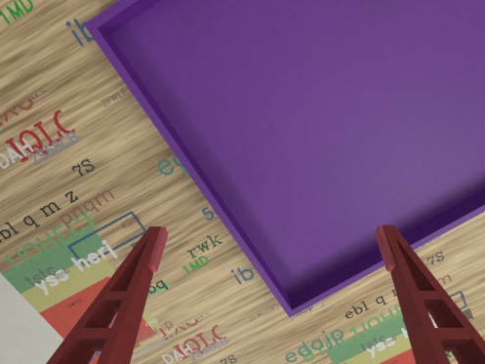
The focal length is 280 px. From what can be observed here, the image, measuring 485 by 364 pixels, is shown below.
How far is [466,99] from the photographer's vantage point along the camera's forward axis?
16.6 cm

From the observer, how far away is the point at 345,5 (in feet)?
0.507

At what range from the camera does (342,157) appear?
17.7 centimetres

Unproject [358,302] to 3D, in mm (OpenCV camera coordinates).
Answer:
(89, 92, 208)

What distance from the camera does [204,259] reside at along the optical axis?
0.200 metres

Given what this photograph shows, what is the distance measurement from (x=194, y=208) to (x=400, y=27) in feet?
0.544

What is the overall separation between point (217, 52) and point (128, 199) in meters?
0.107

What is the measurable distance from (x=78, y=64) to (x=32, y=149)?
0.191 ft

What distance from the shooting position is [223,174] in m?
0.181

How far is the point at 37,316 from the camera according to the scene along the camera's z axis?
1.137 m

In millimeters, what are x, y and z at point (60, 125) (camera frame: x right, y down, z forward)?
(-107, -33, 178)

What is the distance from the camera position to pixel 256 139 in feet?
0.573

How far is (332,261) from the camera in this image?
0.196 m

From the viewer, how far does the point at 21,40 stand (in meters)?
0.166

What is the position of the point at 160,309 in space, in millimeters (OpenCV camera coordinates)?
(-59, 92, 211)
